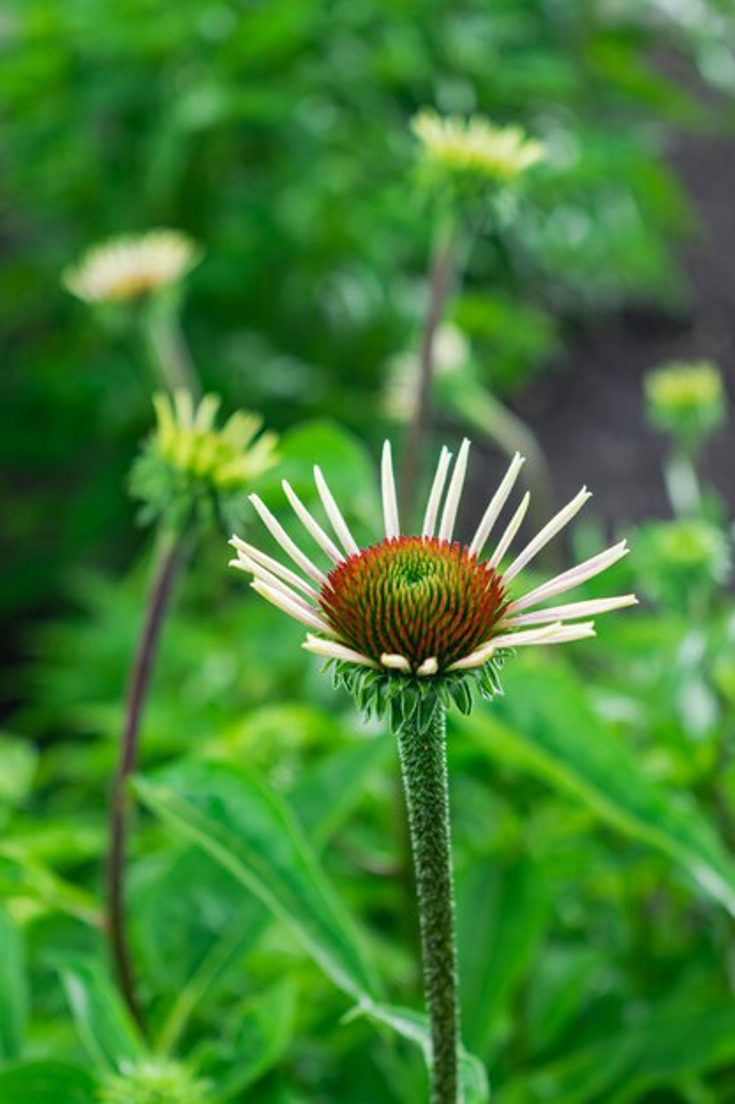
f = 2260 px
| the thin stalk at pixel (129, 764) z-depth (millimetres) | 481 |
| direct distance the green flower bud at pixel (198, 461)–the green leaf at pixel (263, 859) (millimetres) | 103 |
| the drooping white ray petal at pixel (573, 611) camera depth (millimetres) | 345 |
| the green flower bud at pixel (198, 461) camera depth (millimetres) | 498 |
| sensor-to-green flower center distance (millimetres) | 356 |
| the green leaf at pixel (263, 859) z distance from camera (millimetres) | 434 |
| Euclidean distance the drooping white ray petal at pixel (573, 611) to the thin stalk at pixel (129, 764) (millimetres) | 164 |
